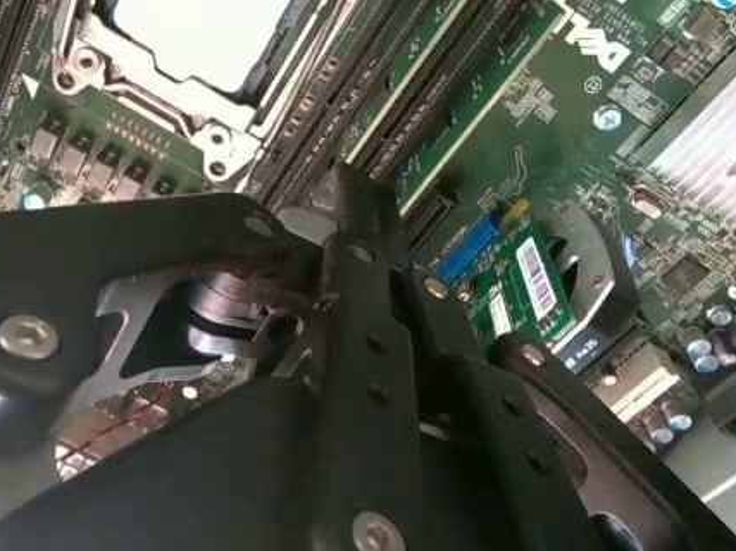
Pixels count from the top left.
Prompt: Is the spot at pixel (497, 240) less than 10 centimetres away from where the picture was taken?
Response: Nope

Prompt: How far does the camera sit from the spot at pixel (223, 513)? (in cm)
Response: 6.9

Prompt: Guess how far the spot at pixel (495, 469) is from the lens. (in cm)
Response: 8.7

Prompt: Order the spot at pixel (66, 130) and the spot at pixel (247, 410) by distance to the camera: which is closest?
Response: spot at pixel (247, 410)

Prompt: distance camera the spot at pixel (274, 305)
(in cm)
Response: 11.3

